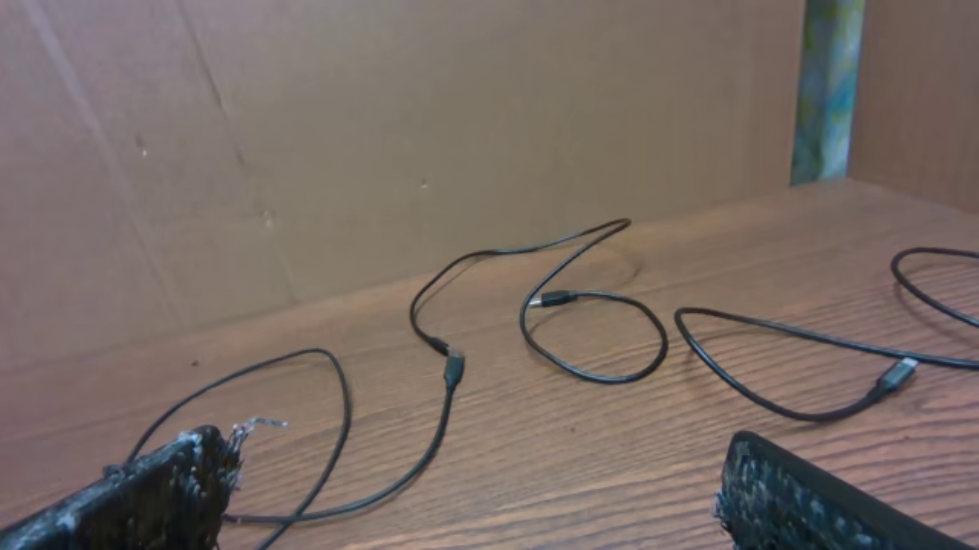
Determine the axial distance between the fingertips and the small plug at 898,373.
Roughly 193 millimetres ahead of the tips.
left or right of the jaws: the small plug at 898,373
Going by the photo, right.
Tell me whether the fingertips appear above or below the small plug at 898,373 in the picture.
In the picture, the fingertips are below the small plug at 898,373.
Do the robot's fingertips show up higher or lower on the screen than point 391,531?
In the photo, the robot's fingertips appear higher than point 391,531.
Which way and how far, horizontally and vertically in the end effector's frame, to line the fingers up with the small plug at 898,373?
You'd move 267 millimetres right and 121 millimetres down.
